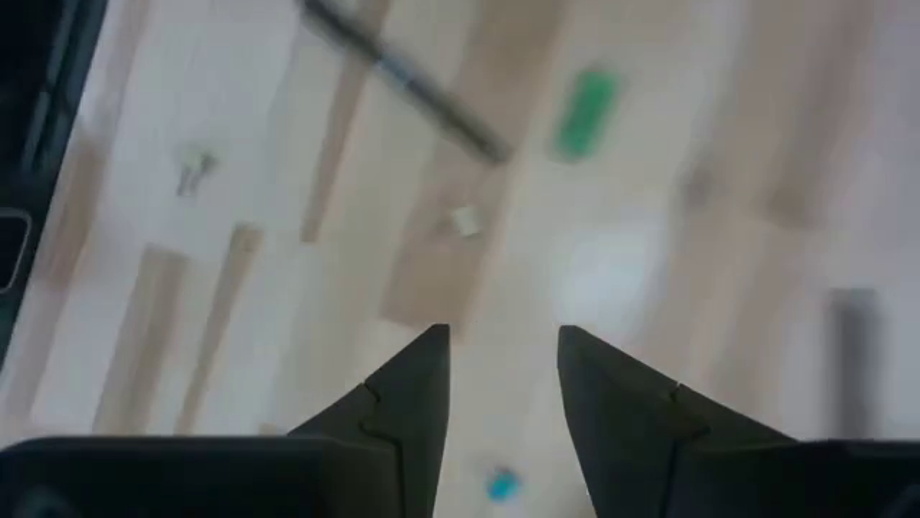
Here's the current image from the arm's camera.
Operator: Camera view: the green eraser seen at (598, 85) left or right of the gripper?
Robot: right
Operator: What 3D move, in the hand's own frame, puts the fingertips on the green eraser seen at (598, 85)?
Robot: right 6.2 centimetres, up 5.6 centimetres, forward 16.9 centimetres
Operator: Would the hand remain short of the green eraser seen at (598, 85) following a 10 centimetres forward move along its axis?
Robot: yes
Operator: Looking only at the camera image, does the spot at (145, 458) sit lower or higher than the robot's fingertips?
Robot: lower
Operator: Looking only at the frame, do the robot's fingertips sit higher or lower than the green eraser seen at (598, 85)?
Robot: lower
